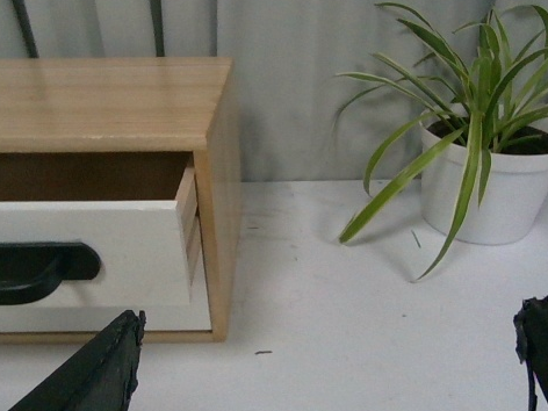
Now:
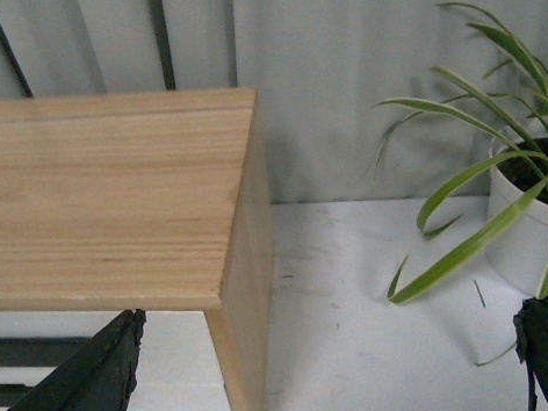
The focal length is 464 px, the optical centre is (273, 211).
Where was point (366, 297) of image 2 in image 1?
[321, 241]
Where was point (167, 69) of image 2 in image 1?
[160, 48]
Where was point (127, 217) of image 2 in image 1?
[131, 107]
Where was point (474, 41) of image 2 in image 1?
[404, 36]
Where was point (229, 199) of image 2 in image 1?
[212, 100]
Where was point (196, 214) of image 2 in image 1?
[187, 105]
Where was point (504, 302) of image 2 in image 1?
[435, 244]
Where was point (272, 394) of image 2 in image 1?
[238, 302]
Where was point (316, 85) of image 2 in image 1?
[281, 67]
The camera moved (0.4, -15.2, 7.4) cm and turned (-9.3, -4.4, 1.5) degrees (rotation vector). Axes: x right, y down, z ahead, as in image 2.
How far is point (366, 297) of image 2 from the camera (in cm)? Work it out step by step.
In image 1: (321, 241)
Lens distortion: small
Corrected for the turn = (321, 241) rotated by (9.3, 4.4, -1.5) degrees = (357, 164)
Shift in y = 164 − 297 = -133 px
Pixels from centre = 164 − 211 = -47 px
Depth = (focal length × move down − pixels from centre × move ahead) / shift = (464 × (-15.2) − (-47) × 7.4) / (-133) = (-7052.8 − (-347.8)) / (-133) = -6705 / (-133) = 50.4 cm
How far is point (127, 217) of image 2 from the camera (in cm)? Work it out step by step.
In image 1: (131, 107)
Lens distortion: small
Corrected for the turn = (131, 107) rotated by (9.3, 4.4, -1.5) degrees = (159, 31)
Shift in y = 31 − 217 = -186 px
Pixels from centre = 31 − 211 = -180 px
Depth = (focal length × move down − pixels from centre × move ahead) / shift = (464 × (-15.2) − (-180) × 7.4) / (-186) = (-7052.8 − (-1332)) / (-186) = -5720.8 / (-186) = 30.8 cm
